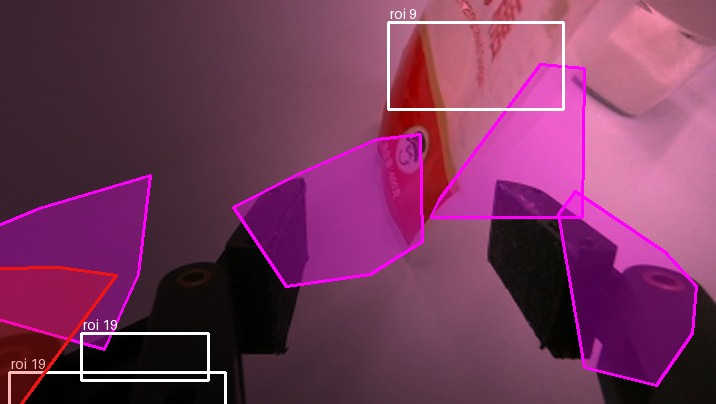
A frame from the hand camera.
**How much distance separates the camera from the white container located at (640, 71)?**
about 0.259 m

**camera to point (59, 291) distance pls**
about 0.153 m

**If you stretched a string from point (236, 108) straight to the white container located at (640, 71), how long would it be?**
about 0.267 m

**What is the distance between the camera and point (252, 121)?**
about 0.217 m

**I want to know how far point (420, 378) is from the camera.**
about 0.164 m

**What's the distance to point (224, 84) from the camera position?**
about 0.227 m

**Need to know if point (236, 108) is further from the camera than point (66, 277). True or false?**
true

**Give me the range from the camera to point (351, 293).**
about 0.177 m

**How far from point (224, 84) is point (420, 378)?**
about 0.190 m

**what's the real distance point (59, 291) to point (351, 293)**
about 0.119 m

